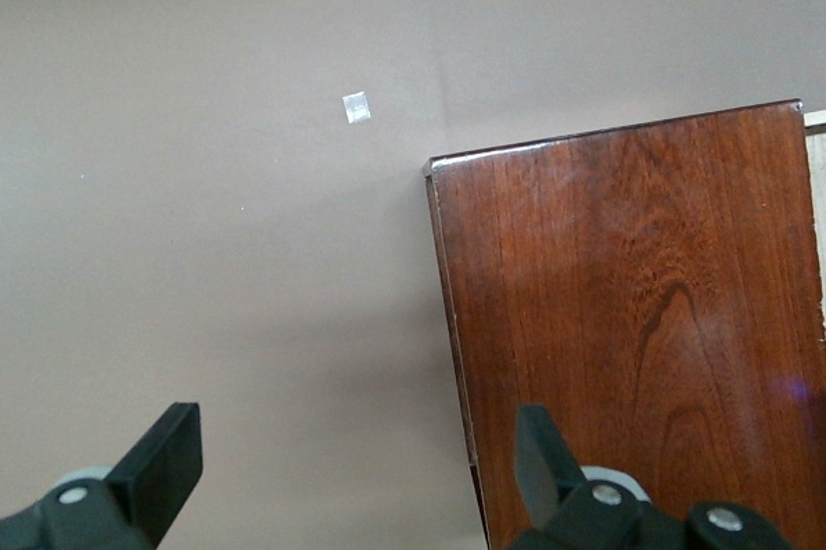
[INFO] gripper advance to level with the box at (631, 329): 21 cm.
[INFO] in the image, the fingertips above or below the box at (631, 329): Below.
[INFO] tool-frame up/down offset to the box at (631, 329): Down 3 cm.
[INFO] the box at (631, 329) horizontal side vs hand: Right.
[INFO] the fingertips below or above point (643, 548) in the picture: Above.
